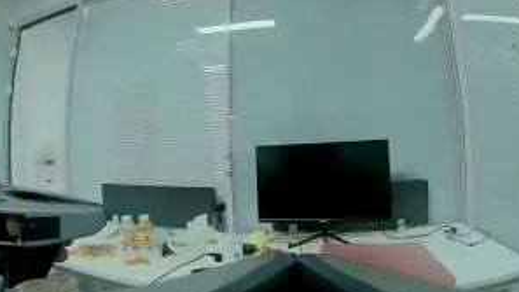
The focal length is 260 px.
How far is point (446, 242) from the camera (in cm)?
101.3
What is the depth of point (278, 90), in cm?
139.3
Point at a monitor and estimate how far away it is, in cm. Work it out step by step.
Pixel: (322, 180)
Opposite edges: (258, 183), (391, 179)
Span in pixels = √((391 − 258)² + (183 − 179)²) = 133 px
Physical span ≈ 60.7 cm
Distance from the camera = focal length × physical span ÷ span in pixels = 260 × 60.7 ÷ 133 = 118.7 cm
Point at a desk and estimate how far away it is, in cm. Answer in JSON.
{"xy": [484, 261], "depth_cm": 79.5}
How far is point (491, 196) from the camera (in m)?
0.995
